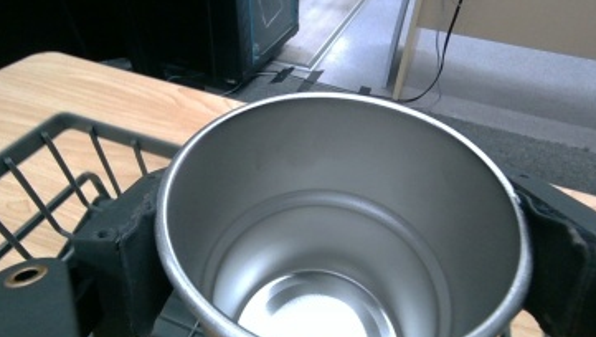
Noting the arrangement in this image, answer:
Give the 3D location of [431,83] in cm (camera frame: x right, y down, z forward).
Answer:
(63.5, -40.5, 168.4)

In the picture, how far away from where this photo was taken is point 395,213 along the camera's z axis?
0.111 meters

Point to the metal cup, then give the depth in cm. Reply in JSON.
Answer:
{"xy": [342, 237], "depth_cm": 12.7}

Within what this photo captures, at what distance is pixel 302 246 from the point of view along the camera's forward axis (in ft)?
0.426

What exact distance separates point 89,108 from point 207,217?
340 mm

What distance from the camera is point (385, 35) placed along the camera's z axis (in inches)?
81.69

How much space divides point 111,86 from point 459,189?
40.3 centimetres

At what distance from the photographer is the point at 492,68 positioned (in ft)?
5.973

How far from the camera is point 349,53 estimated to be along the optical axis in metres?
1.900

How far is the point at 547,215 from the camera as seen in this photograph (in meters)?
0.069

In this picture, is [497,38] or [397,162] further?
[497,38]

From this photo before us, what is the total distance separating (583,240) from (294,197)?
0.253 feet

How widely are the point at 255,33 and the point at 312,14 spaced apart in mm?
893

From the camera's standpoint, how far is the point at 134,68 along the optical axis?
1.423m

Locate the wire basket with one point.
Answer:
[27,169]

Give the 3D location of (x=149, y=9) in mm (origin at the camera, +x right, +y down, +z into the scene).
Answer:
(-542, -583, 1301)

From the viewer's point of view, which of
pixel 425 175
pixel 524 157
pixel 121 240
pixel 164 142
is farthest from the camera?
pixel 524 157

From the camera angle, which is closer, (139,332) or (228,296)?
(139,332)

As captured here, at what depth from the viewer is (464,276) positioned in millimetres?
85
